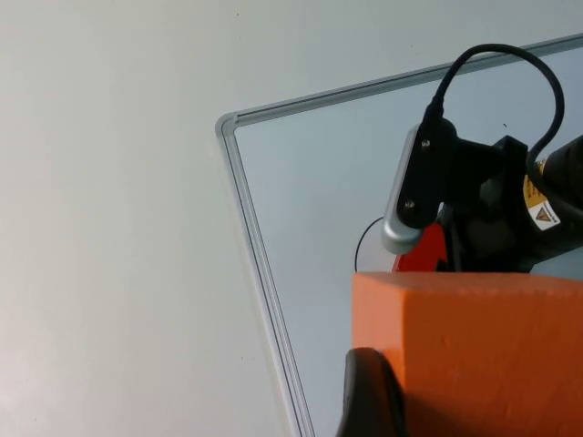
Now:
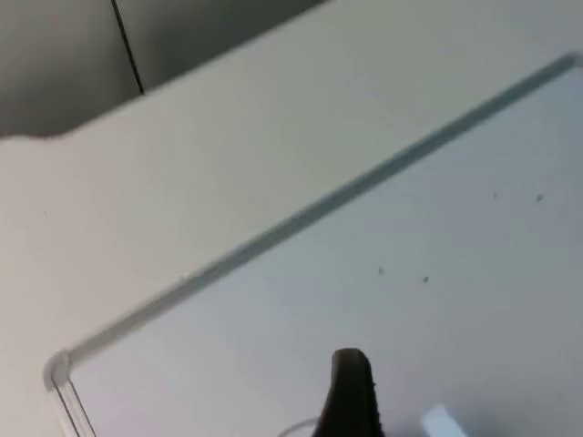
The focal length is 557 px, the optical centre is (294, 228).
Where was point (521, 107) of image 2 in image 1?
out of view
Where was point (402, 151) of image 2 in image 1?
[554, 38]
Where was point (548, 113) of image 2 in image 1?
out of view
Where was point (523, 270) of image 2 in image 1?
out of view
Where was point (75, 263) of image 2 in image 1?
[254, 57]
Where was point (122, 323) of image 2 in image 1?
[281, 110]
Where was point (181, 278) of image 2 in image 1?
[334, 90]
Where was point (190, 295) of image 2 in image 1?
[339, 104]
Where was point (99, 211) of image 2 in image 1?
[281, 23]
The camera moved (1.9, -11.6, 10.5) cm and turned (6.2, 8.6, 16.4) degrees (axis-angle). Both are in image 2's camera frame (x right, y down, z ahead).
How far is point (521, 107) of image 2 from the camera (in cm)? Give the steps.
In image 1: out of view, so can't triangulate
Estimated depth ≈ 56.2 cm
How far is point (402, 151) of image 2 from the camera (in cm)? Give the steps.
In image 1: (554, 38)
Lens distortion: small
Without the rotation = (554, 38) rotated by (-6.2, -8.6, -16.4) degrees = (403, 62)
Shift in y = 62 − 151 = -89 px
Pixels from centre = 62 − 228 = -166 px
Depth = (focal length × move down − pixels from centre × move ahead) / shift = (557 × (-11.6) − (-166) × 10.5) / (-89) = (-6461.2 − (-1743)) / (-89) = -4718.2 / (-89) = 53.0 cm
